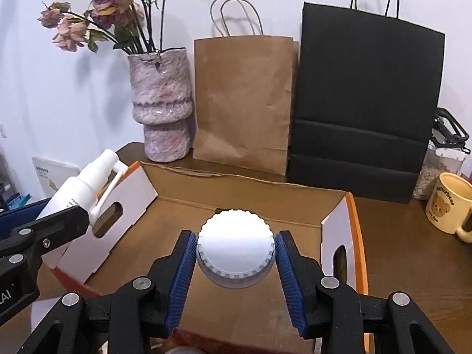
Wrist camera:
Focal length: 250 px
If the white ribbed cap seen at (236, 244) were in the middle of the frame, which direction, right or left, would the camera turn to put the yellow bear mug there instead? right
If a detector's box slid from the yellow bear mug onto the white ribbed cap seen at (236, 244) by mistake, did it slide left or right? left
